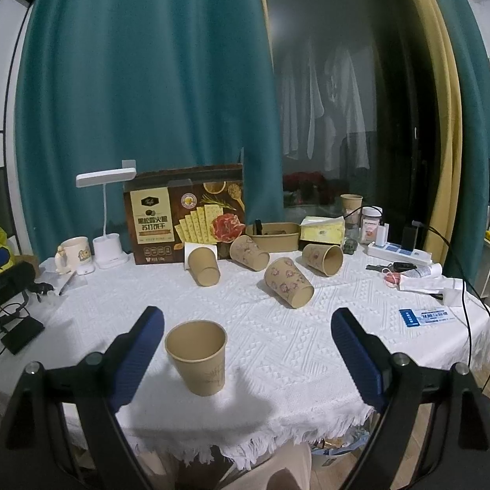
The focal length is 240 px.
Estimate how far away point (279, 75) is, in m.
0.939
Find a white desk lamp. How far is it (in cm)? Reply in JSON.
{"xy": [108, 249], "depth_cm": 65.4}
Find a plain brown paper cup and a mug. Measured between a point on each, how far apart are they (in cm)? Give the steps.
Plain brown paper cup: at (245, 251), depth: about 59.6 cm
Mug: at (73, 256), depth: about 59.0 cm
Offset in the image plane: about 52.0 cm
Depth offset = 59.6 - 59.0 = 0.6 cm
Total distance = sqrt(offset in the image plane^2 + depth offset^2) = sqrt(52.0^2 + 0.6^2) = 52.0 cm
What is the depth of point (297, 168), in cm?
117.1
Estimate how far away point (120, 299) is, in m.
0.481
